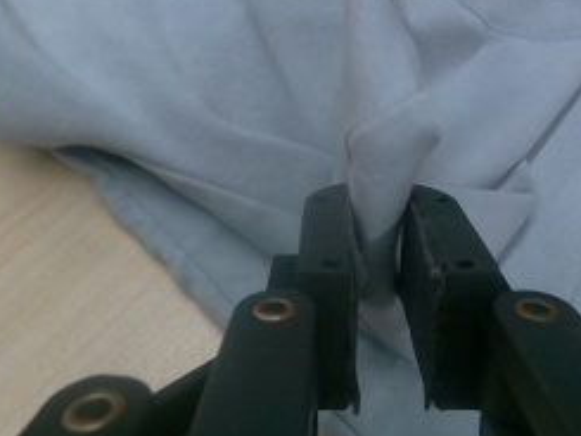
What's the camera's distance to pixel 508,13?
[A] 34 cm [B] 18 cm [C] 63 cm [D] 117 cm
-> B
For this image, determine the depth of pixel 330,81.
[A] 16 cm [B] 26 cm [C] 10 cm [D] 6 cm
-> A
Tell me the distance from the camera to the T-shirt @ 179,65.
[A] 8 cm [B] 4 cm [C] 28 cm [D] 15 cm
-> D
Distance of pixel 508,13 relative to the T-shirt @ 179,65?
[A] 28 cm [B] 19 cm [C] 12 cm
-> C
